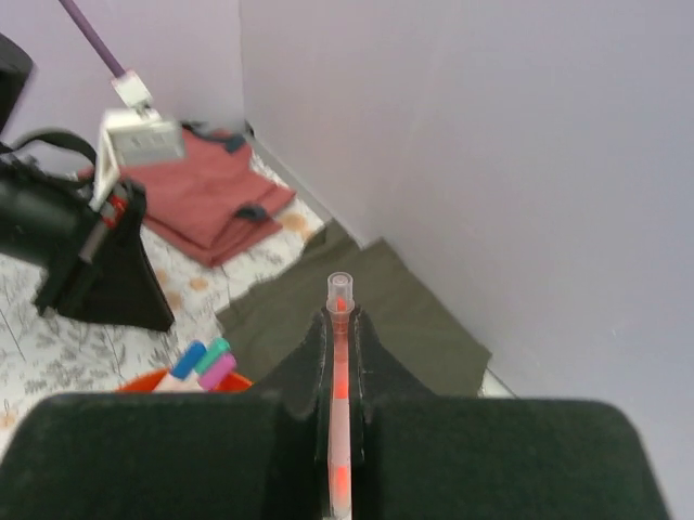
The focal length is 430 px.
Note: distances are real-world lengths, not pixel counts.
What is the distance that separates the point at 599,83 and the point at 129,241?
1.180 feet

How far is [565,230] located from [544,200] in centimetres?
3.2

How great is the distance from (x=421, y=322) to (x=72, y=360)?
36.1 cm

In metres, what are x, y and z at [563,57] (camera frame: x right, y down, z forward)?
(0.166, -0.160, 0.325)

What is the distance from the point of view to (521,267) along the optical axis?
42.6 cm

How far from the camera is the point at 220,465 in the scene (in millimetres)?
30

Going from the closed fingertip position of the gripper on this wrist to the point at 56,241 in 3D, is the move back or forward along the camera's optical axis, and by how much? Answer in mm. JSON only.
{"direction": "forward", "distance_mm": 121}

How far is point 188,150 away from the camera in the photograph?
25.23 inches

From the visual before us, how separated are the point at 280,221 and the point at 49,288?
350 mm

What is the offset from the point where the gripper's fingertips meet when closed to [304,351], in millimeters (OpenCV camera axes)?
(-9, 2, -47)

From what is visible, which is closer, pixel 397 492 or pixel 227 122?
pixel 397 492

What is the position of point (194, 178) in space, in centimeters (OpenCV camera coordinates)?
(-21.1, -12.0, 58.8)

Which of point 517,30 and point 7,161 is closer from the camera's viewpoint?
point 7,161

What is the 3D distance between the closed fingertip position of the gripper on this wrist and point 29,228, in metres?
0.23

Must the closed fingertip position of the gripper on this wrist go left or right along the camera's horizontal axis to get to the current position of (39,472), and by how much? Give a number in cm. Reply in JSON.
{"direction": "left", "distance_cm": 2.1}

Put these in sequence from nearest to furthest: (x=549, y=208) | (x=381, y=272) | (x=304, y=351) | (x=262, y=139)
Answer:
1. (x=304, y=351)
2. (x=549, y=208)
3. (x=381, y=272)
4. (x=262, y=139)

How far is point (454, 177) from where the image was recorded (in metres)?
0.45

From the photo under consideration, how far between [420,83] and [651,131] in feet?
0.72

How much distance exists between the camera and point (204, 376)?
31.7 centimetres

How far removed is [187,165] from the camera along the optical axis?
60.5 cm

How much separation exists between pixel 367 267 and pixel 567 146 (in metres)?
0.25

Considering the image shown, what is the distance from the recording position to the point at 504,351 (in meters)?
0.48

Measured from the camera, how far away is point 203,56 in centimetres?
66.0

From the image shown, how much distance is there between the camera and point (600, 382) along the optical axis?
40.1 centimetres

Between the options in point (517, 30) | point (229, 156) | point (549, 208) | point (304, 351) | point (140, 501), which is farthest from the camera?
point (229, 156)

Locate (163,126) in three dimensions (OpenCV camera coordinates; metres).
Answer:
(-0.116, -0.087, 0.266)

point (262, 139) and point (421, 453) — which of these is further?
point (262, 139)
